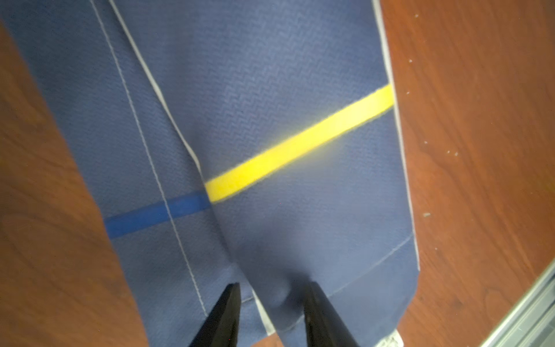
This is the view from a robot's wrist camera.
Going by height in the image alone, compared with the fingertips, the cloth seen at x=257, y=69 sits higher.
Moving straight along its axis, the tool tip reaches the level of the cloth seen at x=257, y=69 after 1.4 cm.
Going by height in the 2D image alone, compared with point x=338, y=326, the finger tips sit higher.
